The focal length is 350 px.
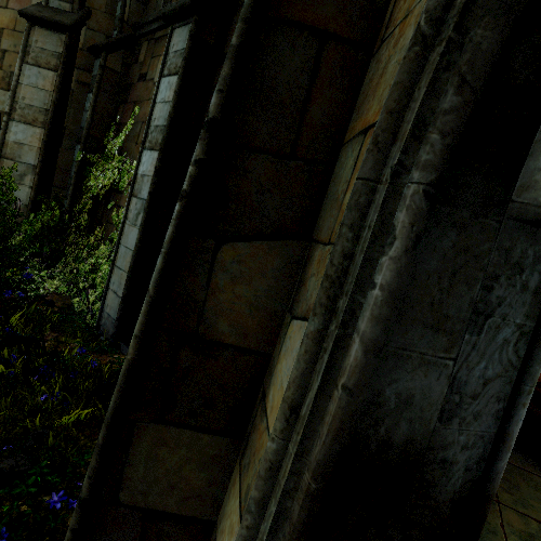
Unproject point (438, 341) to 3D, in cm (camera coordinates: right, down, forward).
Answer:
(46, 19, 90)

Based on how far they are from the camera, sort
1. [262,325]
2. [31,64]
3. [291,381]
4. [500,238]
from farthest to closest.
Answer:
[31,64] → [262,325] → [291,381] → [500,238]

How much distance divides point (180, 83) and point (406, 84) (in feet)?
16.5

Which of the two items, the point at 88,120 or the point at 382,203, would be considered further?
the point at 88,120

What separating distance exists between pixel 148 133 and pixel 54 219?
3.17 meters

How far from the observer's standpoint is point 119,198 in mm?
7322

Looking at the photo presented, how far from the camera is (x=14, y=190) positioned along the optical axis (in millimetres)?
7431

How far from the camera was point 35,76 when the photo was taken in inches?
291

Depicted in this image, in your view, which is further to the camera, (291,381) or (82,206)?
(82,206)

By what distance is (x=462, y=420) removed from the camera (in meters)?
0.98

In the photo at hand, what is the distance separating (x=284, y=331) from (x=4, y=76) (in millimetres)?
9770

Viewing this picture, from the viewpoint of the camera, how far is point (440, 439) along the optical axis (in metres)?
0.97

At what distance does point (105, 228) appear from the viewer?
7579 millimetres

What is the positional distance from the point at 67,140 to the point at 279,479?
356 inches

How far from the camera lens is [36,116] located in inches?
292

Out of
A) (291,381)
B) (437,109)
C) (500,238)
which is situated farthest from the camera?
(291,381)

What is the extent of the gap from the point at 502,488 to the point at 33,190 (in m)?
9.47

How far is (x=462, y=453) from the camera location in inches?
39.5

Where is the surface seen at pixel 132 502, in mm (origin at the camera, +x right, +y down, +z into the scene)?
(-775, 1326, 2007)

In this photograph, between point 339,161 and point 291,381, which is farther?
point 339,161

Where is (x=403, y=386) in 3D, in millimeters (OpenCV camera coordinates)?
(360, 315, 908)

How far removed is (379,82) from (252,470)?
1777mm

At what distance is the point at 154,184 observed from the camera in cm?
524
